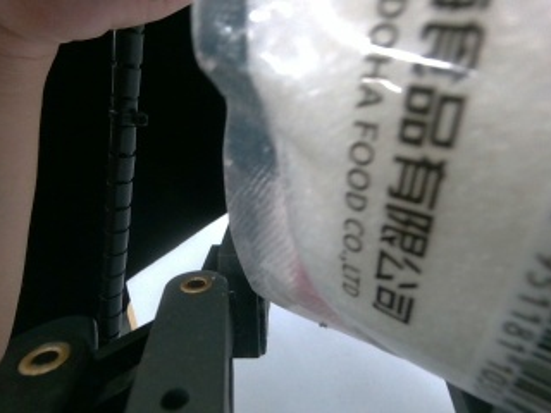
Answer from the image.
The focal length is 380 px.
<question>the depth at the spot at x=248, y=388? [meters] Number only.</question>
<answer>0.253</answer>
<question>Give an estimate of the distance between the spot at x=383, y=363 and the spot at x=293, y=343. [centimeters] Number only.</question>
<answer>6.5</answer>
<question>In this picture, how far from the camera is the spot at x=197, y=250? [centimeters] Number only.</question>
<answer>38.7</answer>
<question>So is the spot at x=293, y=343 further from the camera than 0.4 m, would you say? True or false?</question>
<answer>false</answer>
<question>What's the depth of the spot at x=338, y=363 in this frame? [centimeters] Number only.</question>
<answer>23.8</answer>
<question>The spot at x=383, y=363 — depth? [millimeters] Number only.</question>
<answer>225</answer>
